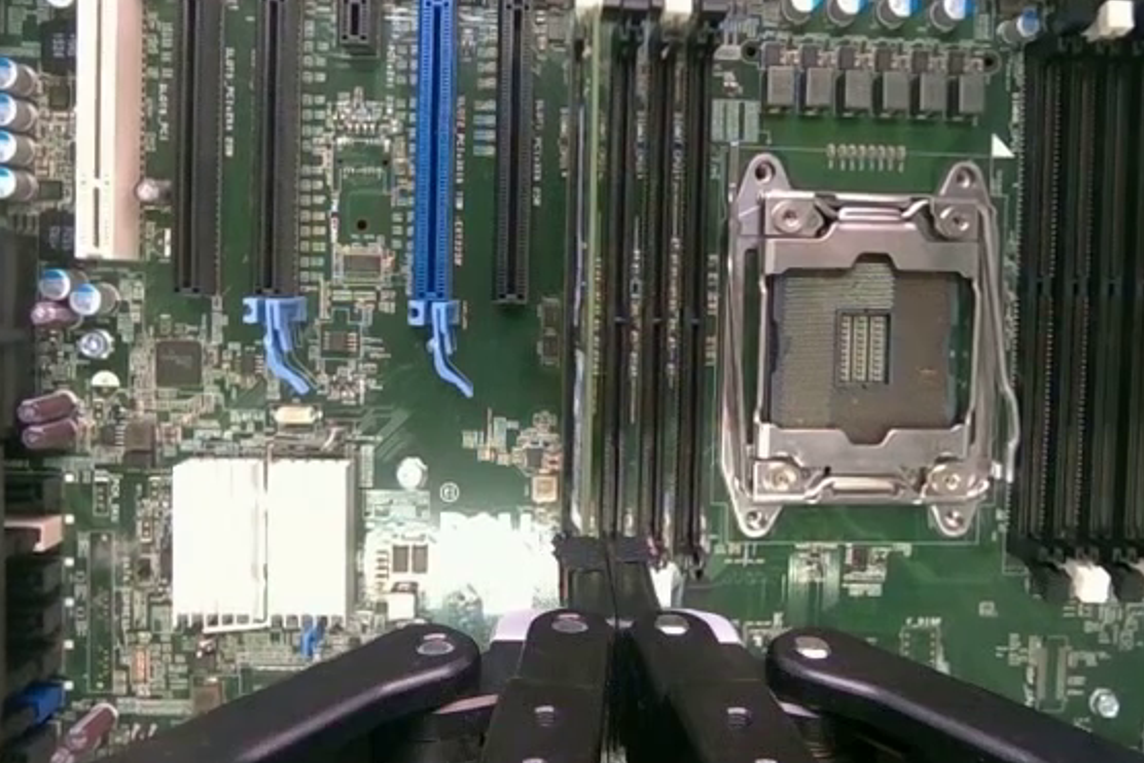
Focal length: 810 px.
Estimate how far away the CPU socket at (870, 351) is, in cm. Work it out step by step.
Physical size ≈ 8.4 cm
Edge pixels: (870, 194), (870, 502)
Apparent size = 502 - 194 = 308 px
Depth = focal length * physical size / apparent size = 810 * 8.4 / 308 = 22.1 cm
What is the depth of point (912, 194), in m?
0.222
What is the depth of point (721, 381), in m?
0.221
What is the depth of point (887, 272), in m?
0.220
